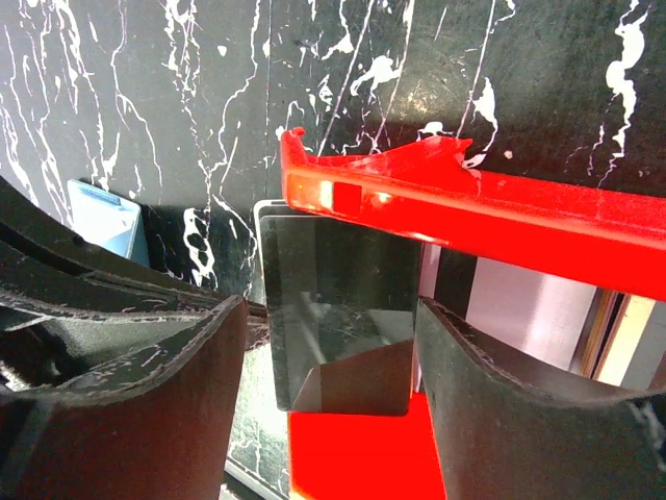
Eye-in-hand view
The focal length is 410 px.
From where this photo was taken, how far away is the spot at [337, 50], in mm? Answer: 160 mm
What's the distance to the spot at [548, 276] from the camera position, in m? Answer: 0.145 m
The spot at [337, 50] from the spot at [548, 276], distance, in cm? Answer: 11.7 cm
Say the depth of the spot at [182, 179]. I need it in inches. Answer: 9.3 in
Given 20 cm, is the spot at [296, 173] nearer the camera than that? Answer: yes
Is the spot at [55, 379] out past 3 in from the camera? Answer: yes
